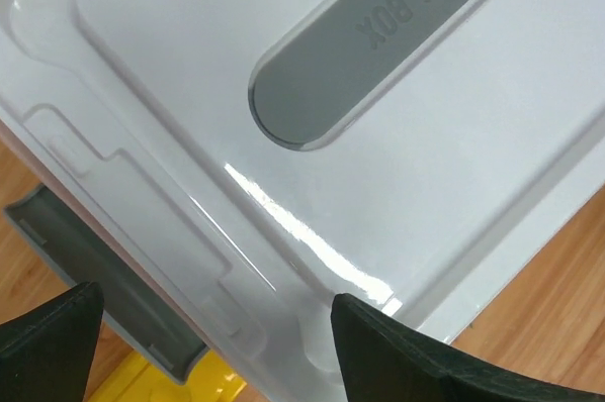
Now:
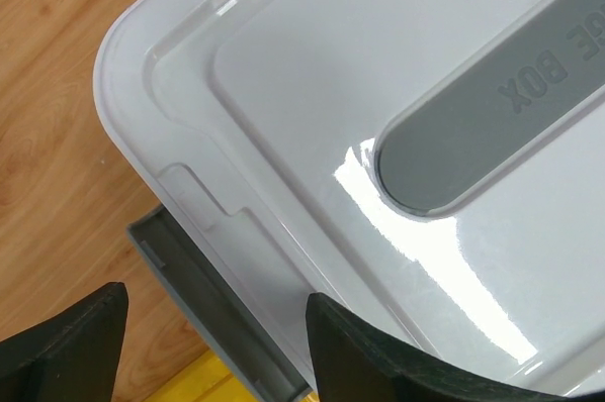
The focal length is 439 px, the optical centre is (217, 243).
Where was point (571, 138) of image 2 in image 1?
[384, 99]
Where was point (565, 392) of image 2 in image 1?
[419, 321]
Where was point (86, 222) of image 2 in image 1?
out of view
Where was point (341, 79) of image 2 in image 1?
[176, 69]
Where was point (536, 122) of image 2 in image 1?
[354, 88]
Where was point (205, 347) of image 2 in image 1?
[125, 353]
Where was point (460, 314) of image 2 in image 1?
[321, 269]
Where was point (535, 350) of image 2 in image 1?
[390, 289]
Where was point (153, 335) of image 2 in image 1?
hidden
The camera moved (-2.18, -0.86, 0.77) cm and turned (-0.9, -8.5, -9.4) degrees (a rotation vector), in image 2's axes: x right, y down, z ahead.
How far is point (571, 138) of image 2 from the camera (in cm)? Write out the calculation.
Match in image 1: (384, 99)
Lens distortion: small
With the camera's turn undone = (384, 99) rotated by (0.9, 8.5, 9.4) degrees = (489, 117)
Parallax in x = 489 - 571 = -82 px
Pixels from centre = 489 - 217 = 272 px
Depth = (focal length · move right - pixels from centre · move ahead) / parallax = (439 · (-2.18) - 272 · 0.77) / (-82) = (-957.02 - 209.44) / (-82) = -1166.46 / (-82) = 14.2 cm
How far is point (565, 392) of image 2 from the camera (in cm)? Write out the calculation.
Match in image 1: (419, 321)
Lens distortion: small
With the camera's turn undone = (419, 321) rotated by (0.9, 8.5, 9.4) degrees = (486, 360)
Parallax in x = 486 - 565 = -79 px
Pixels from centre = 486 - 217 = 269 px
Depth = (focal length · move right - pixels from centre · move ahead) / parallax = (439 · (-2.18) - 269 · 0.77) / (-79) = (-957.02 - 207.13) / (-79) = -1164.15 / (-79) = 14.7 cm
